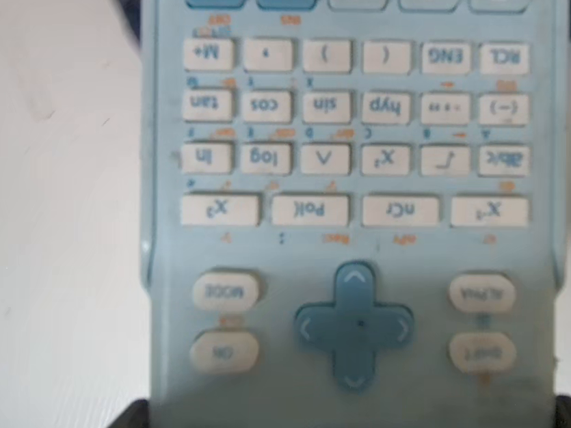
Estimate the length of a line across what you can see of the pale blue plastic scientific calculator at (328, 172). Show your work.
True span ≈ 7.3 cm
Edge pixels: (143, 172), (565, 172)
Span in pixels = 565 - 143 = 422 px
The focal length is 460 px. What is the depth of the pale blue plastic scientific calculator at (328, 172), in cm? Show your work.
Depth = focal length * true span / span in pixels = 460 * 7.3 / 422 = 8.0 cm
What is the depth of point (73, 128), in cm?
30.4
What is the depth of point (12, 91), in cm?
31.5
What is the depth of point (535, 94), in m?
0.08
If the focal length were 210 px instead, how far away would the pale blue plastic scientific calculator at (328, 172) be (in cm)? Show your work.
Depth = focal length * true span / span in pixels = 210 * 7.3 / 422 = 3.6 cm
